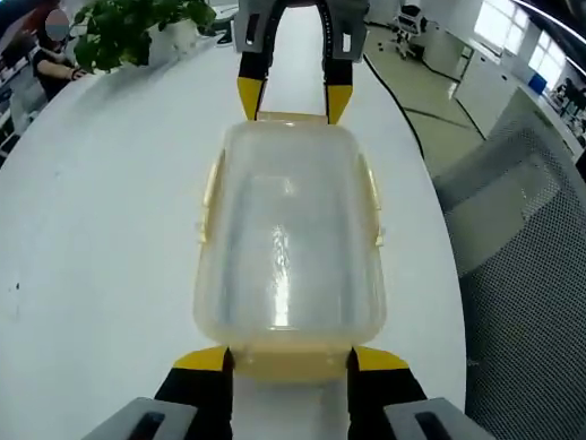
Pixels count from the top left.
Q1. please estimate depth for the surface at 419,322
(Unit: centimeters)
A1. I'd estimate 18.4 centimeters.

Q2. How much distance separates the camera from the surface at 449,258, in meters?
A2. 0.219 meters.

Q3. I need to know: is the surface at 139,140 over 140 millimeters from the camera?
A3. Yes.

